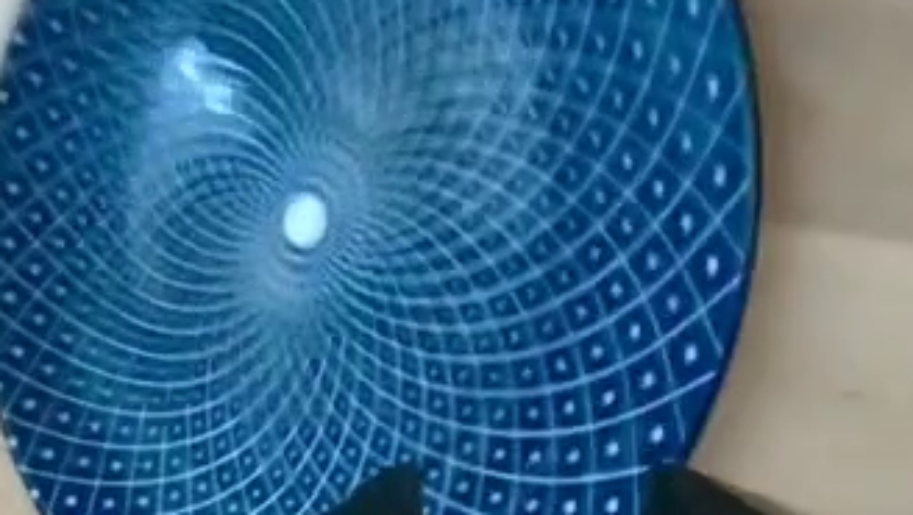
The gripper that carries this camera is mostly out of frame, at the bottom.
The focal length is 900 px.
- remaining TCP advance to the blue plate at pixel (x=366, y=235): 4.2 inches.
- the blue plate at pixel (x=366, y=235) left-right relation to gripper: Left.
